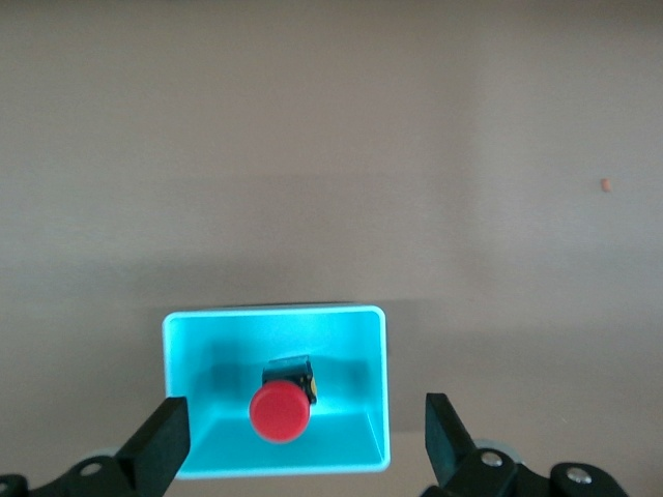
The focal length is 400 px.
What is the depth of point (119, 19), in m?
0.322
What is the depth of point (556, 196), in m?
0.327
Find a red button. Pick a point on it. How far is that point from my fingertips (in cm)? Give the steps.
Where the fingertips would meet: at (309, 404), depth ≈ 16.4 cm
Red button: at (280, 411), depth ≈ 25.1 cm
Forward = object depth - fingertip depth = 25.1 - 16.4 = 8.7 cm
Right of the fingertips ≈ -2.4 cm
Down from the fingertips ≈ 3.7 cm
Straight-line distance = √(forward² + right² + down²) = √(8.7² + (-2.4)² + 3.7²) = 9.8 cm
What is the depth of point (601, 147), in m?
0.327
